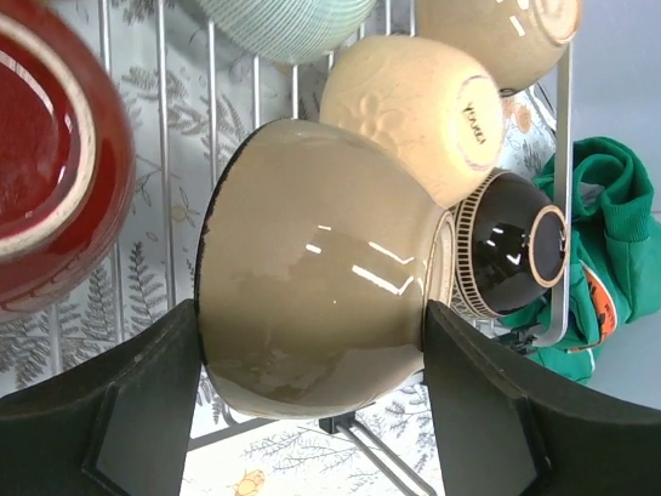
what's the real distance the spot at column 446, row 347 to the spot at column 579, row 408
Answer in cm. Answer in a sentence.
Measured point to point, the spot at column 446, row 347 and the spot at column 579, row 408 are 4.7 centimeters apart.
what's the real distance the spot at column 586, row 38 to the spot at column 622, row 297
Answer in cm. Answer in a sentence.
Measured point to point, the spot at column 586, row 38 and the spot at column 622, row 297 are 24.3 centimeters apart.
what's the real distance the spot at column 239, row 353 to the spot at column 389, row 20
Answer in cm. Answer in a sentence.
Measured point to point, the spot at column 239, row 353 and the spot at column 389, row 20 are 30.0 centimeters apart.
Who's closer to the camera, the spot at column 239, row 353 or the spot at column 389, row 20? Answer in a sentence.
Between the spot at column 389, row 20 and the spot at column 239, row 353, the nearer to the camera turns out to be the spot at column 239, row 353.
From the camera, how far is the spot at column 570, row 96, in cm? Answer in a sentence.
Measured from the camera, the spot at column 570, row 96 is 33.6 centimeters away.
